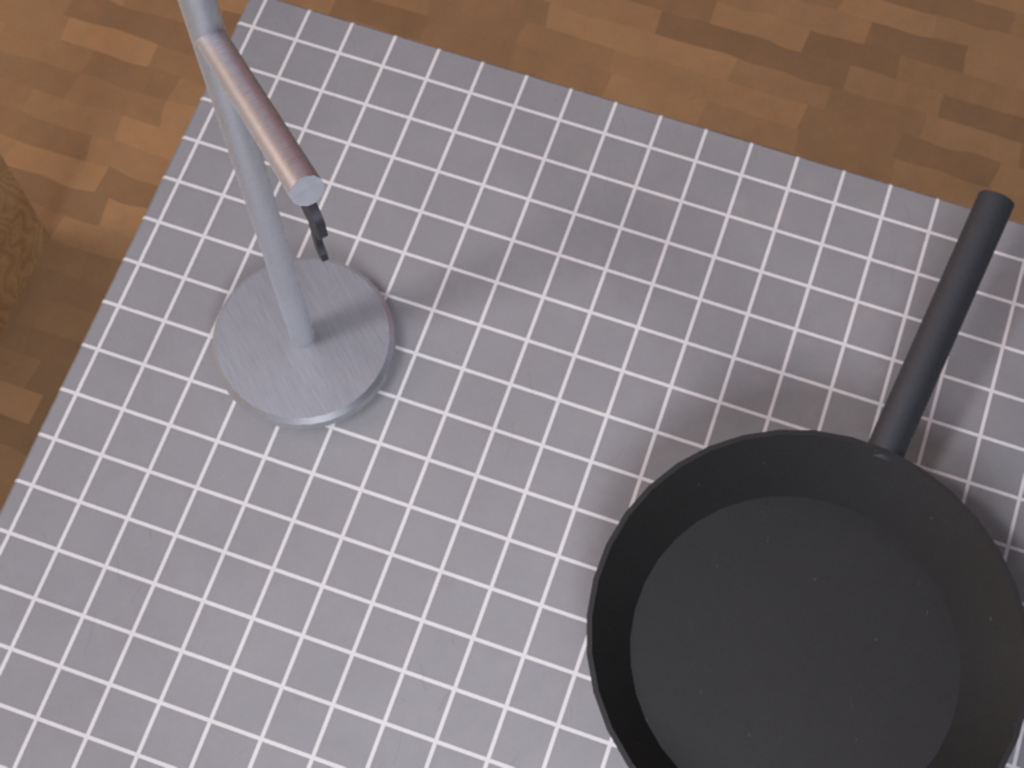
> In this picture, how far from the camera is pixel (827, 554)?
0.901 meters
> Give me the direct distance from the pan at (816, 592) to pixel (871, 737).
0.085 meters
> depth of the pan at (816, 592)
0.893 meters
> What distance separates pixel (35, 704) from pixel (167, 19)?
1.063 meters
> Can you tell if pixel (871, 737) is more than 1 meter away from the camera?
No
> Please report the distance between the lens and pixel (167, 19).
1.750 meters
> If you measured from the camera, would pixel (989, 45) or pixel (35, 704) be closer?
Pixel (35, 704)
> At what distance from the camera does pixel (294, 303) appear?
0.876 meters
